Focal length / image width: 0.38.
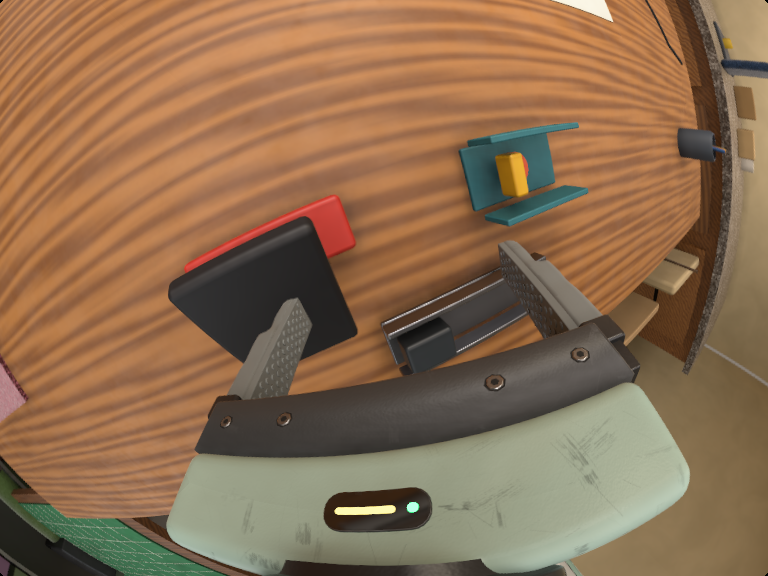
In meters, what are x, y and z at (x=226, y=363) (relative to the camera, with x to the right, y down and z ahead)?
(-0.195, 0.093, 0.312)

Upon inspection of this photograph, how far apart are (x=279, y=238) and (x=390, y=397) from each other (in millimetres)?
129

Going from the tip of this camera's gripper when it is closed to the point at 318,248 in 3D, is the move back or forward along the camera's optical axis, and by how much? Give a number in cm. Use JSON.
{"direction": "forward", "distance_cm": 2.4}

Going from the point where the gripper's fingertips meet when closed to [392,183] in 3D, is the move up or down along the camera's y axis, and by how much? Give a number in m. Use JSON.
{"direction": "up", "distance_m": 0.114}

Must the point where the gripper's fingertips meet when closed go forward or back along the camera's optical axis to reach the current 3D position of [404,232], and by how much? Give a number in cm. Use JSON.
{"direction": "forward", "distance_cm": 17.2}

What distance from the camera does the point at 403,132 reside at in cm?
28.4

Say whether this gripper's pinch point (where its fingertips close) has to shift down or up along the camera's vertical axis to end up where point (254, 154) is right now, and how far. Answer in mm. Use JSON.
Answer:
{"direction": "up", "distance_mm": 133}

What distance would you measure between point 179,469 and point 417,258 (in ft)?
1.745

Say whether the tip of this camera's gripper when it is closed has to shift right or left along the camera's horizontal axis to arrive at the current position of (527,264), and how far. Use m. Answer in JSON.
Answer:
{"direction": "right", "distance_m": 0.053}

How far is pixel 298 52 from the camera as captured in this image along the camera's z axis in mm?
219

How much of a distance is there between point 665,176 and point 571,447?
94.1cm

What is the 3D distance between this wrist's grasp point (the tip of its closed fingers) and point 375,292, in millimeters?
188

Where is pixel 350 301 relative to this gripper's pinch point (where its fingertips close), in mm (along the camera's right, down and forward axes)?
(-47, 16, 182)

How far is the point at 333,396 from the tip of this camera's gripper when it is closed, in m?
0.093

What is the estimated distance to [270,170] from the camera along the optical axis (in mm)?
258

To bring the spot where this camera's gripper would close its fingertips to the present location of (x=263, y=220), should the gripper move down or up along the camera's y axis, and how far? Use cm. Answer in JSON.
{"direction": "up", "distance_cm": 6.9}

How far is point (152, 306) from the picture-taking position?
260mm

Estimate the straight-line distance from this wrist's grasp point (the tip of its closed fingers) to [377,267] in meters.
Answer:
0.179

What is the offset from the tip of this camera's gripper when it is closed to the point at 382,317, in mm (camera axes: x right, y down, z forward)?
(-10, 37, 202)

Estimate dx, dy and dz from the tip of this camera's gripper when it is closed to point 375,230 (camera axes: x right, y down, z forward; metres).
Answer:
(-0.017, -0.063, 0.161)
